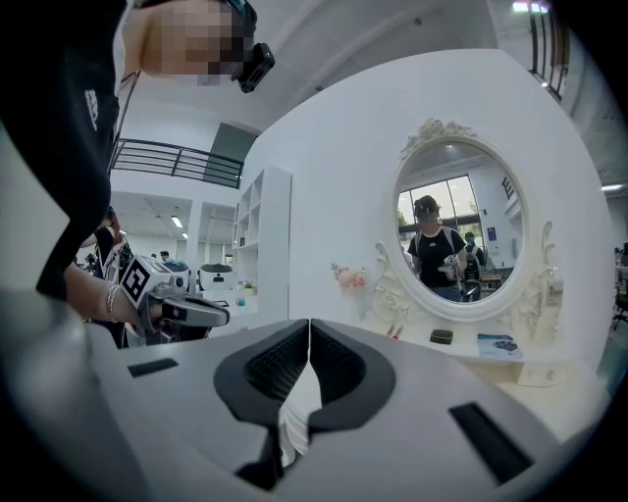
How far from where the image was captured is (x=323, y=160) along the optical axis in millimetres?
915

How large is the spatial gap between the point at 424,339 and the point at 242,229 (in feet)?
5.62

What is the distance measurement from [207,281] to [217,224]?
2.70 meters

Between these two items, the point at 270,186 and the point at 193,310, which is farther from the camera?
the point at 270,186

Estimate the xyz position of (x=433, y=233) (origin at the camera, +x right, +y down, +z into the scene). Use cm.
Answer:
(43.4, -5.1, 44.5)

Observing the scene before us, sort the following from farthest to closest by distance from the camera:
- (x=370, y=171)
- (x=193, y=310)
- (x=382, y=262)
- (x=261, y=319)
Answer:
(x=261, y=319) → (x=370, y=171) → (x=382, y=262) → (x=193, y=310)

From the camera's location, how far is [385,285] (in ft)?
1.75

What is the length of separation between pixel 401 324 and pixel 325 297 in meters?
0.43

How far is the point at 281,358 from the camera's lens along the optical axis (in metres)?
0.07

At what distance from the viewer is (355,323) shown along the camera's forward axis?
55.7cm

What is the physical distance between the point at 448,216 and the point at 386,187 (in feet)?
0.86

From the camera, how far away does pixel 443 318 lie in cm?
35.1

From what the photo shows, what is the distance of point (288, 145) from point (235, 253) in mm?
1385

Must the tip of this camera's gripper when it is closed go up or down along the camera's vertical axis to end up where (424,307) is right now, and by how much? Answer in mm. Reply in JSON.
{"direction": "down", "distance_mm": 145}

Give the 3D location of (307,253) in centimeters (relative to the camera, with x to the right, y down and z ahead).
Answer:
(-3.2, 3.6, 96.6)

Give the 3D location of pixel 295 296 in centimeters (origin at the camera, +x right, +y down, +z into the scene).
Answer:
(-12.1, 35.5, 104.3)

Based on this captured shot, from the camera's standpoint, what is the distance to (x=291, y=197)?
47.09 inches

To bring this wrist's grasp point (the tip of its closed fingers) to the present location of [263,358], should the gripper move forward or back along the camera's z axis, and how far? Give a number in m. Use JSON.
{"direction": "back", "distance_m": 0.047}

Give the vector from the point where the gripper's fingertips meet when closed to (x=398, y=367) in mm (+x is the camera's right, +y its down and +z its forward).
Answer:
(44, -2, -59)

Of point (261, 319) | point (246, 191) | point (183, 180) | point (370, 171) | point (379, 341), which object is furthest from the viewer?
point (183, 180)

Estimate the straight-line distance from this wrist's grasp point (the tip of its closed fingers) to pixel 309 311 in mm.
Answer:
873

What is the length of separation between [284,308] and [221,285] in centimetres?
159.8

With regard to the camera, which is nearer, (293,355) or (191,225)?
(293,355)

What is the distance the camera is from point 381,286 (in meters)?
0.54

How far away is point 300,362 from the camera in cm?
8.9

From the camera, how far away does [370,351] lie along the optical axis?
62 millimetres

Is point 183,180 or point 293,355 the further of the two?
point 183,180
